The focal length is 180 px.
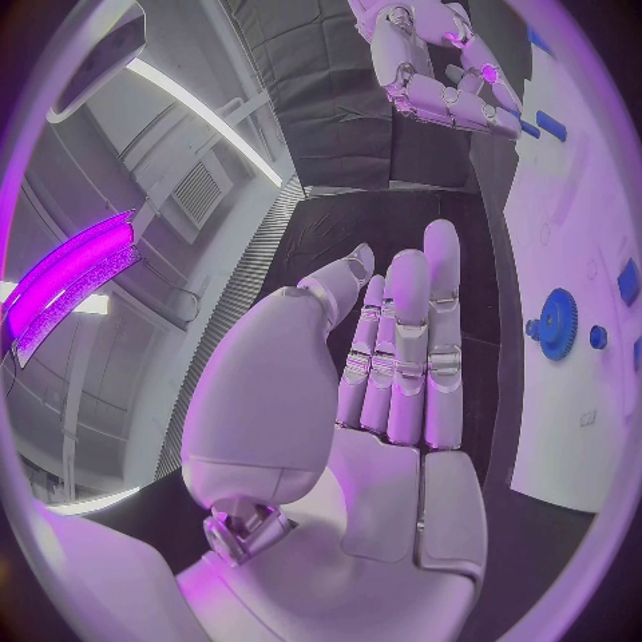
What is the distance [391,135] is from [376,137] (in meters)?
0.090

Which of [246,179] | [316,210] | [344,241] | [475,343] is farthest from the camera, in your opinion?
[246,179]

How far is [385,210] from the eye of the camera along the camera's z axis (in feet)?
3.266

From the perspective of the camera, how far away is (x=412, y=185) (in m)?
0.988

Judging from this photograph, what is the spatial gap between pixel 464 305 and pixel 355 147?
38.60 inches

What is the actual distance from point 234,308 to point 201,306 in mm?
341

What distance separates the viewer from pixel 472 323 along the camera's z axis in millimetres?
599

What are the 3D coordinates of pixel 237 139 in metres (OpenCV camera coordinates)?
(-0.696, -1.177, 1.095)

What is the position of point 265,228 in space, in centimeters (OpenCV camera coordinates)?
(-48.9, -63.2, 141.0)

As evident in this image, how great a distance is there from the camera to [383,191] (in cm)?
107.3

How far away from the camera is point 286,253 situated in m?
1.150

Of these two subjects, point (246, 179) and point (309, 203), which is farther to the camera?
point (246, 179)

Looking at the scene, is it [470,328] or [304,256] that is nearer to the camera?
[470,328]

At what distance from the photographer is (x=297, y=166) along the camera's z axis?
3.990 ft

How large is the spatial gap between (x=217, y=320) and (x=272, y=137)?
2.304 meters

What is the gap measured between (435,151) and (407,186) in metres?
0.274

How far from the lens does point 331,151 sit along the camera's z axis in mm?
1043

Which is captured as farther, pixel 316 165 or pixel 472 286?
pixel 316 165

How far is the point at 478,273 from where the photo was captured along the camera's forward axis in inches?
25.81

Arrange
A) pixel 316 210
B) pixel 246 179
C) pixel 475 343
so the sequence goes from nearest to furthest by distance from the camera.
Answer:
pixel 475 343 → pixel 316 210 → pixel 246 179

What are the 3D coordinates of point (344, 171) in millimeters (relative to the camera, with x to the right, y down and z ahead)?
(145, -851, 1122)

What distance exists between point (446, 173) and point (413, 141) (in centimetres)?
24.7

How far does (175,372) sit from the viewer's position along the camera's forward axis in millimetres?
1024
